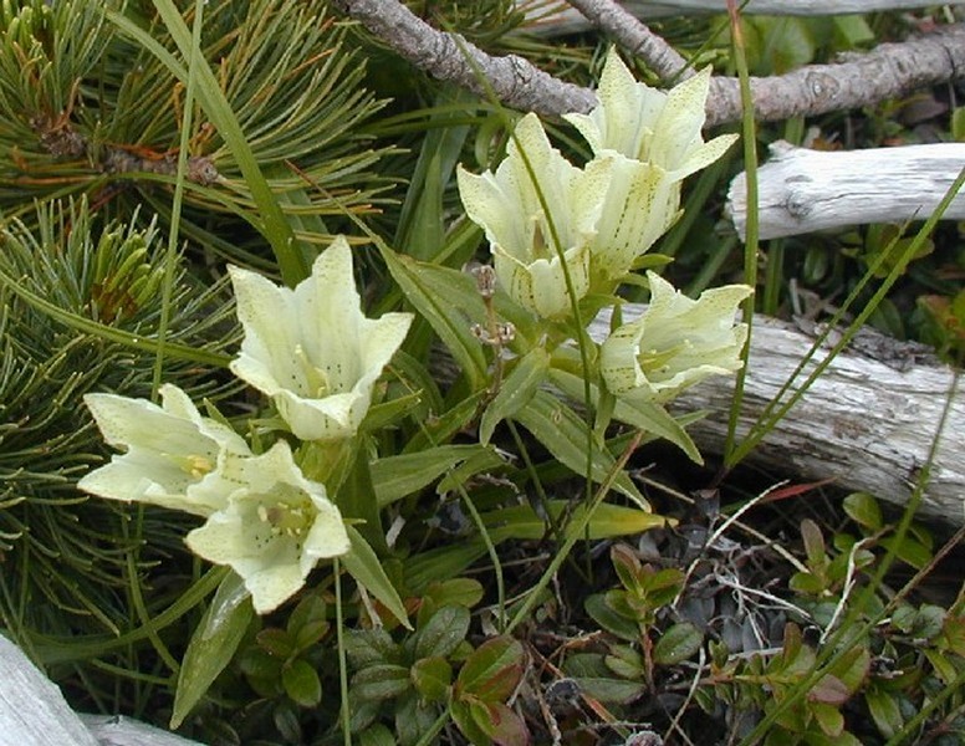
Need depth of the white gentian flower located at (x=313, y=346) from the camera. (in m)
0.432 meters
Report the depth value at the green leaf located at (x=561, y=507). (in m)
0.536 meters
what depth is the gray driftwood located at (x=844, y=417) at
(in m)
0.560 meters
How far is the point at (x=741, y=637) from me, looking through this camera in m?
0.533 meters
Range to the point at (x=578, y=434) in m?
0.492 meters
